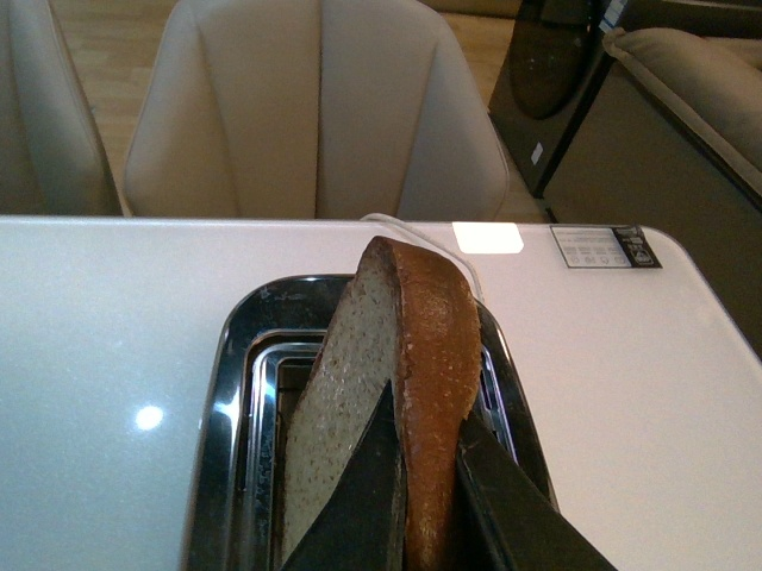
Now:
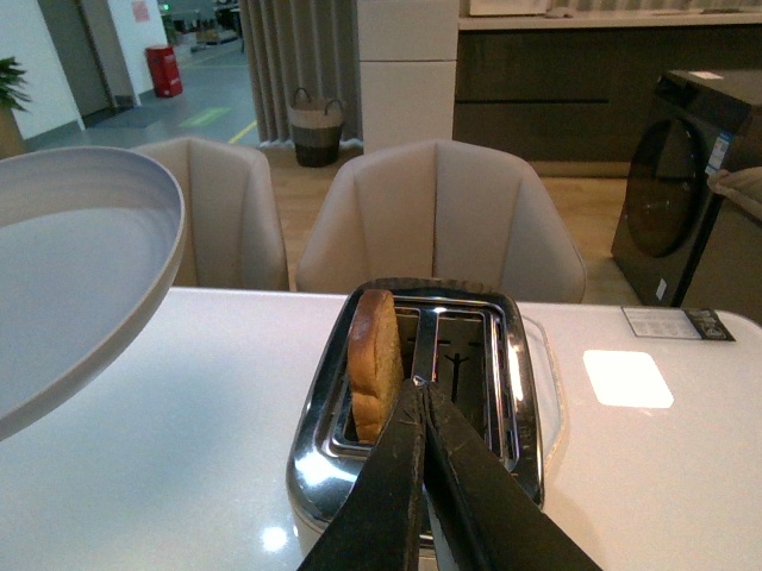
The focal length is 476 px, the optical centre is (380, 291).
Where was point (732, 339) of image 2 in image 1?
[659, 265]
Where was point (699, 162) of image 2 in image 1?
[595, 13]
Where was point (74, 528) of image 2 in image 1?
out of view
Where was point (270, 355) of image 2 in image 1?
[99, 336]
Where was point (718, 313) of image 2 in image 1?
[644, 230]
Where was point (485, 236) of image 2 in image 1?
[387, 122]
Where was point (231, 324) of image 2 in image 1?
[24, 283]
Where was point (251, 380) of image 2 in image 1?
[73, 386]
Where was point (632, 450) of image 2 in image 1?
[579, 427]
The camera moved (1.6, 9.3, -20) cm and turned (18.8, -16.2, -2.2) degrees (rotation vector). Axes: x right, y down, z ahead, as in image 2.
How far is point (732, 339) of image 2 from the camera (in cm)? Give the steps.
Same point in image 1: (659, 265)
Lens distortion: small
Corrected for the turn = (659, 265) rotated by (-18.8, 16.2, 2.2) degrees = (903, 458)
Parallax in x = 903 - 732 = 171 px
Pixels from centre = 903 - 380 = 523 px
Depth = (focal length * move right - pixels from centre * move ahead) / parallax = (476 * 1.6 - 523 * (-20)) / 171 = (761.6 - (-10460)) / 171 = 11221.6 / 171 = 65.6 cm
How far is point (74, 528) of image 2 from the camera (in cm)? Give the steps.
Same point in image 1: out of view, so can't triangulate
Depth: about 44.5 cm
